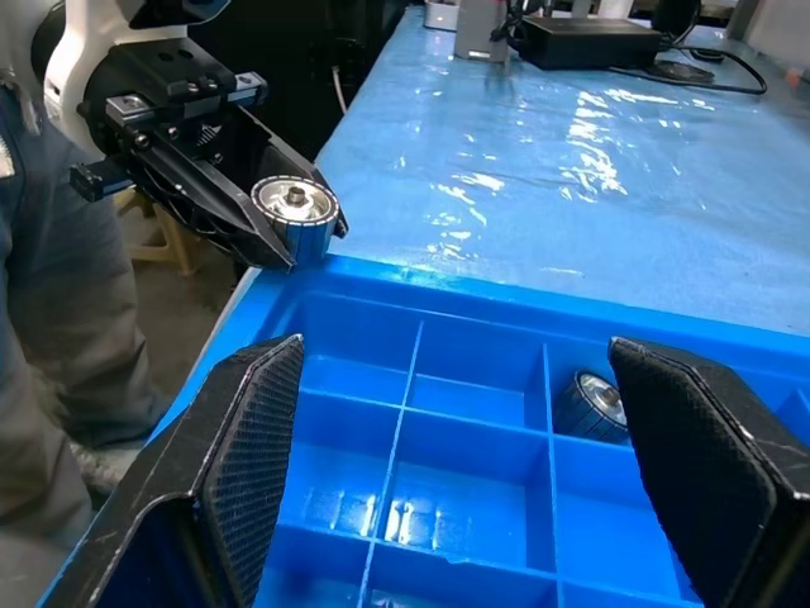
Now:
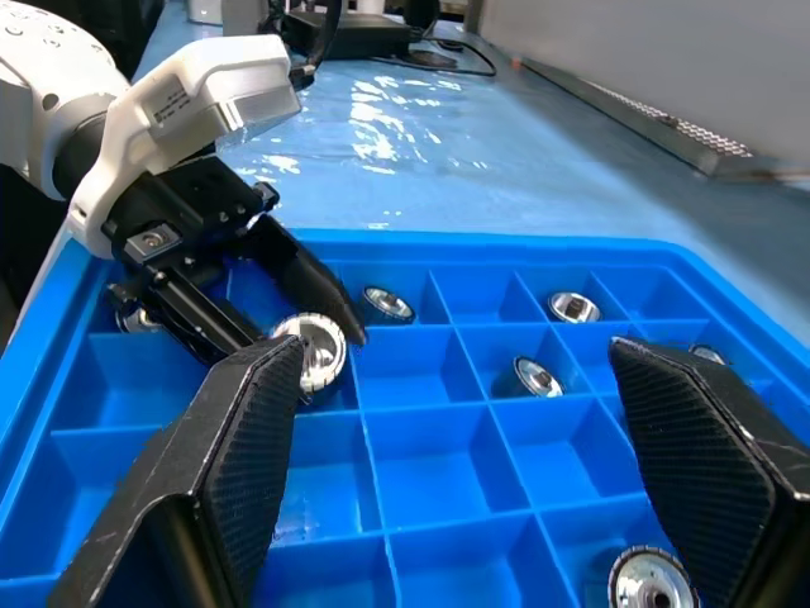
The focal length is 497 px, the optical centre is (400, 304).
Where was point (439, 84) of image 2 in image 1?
[688, 102]
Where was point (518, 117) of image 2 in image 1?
[793, 148]
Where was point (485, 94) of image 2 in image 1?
[747, 116]
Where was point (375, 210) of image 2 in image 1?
[592, 255]
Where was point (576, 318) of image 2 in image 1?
out of view
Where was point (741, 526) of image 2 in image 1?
on the gripper
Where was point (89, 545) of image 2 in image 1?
on the gripper
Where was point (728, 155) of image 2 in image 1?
out of view
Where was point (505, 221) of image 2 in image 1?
[766, 292]
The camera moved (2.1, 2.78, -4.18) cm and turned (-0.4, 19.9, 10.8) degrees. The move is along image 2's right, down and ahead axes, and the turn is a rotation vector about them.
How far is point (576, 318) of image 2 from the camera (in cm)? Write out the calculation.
In image 1: out of view, so can't triangulate
Estimated depth ≈ 27.6 cm
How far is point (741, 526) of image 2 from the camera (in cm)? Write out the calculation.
In image 1: it moves with the camera, so can't triangulate
Estimated depth ≈ 6.5 cm
